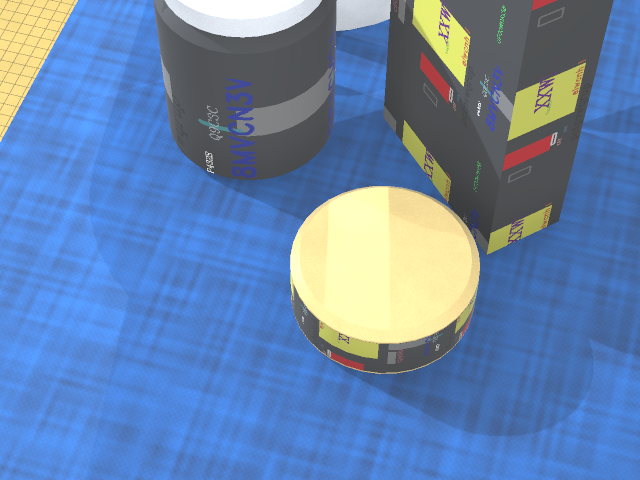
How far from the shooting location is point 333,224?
2.056 ft

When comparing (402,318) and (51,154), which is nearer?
(402,318)

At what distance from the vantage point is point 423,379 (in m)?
0.62

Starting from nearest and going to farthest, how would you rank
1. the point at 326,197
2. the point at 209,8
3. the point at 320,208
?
1. the point at 209,8
2. the point at 320,208
3. the point at 326,197

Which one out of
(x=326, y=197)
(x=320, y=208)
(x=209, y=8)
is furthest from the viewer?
(x=326, y=197)

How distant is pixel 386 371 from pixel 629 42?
0.809 feet

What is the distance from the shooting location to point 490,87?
0.58m

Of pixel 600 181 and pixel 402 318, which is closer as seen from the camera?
pixel 402 318

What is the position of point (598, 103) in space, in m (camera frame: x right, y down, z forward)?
(0.144, -0.071, 0.715)

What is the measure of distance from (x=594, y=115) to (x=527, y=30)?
187 mm

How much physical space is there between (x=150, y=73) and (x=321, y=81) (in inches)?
4.71

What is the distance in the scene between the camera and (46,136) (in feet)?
2.30

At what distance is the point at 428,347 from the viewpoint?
607 mm

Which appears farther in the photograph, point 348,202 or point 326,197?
point 326,197

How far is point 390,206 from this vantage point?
0.63 meters

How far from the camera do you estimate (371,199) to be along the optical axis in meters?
0.64

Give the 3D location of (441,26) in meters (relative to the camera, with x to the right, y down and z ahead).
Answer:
(0.053, -0.093, 0.603)

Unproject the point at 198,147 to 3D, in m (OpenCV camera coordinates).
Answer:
(-0.059, -0.045, 0.669)

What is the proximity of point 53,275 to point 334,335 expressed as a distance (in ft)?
0.47

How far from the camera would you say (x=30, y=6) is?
6.578 feet

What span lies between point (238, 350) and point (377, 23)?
216mm

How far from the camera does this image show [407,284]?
608mm

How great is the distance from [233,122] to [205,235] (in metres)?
0.06
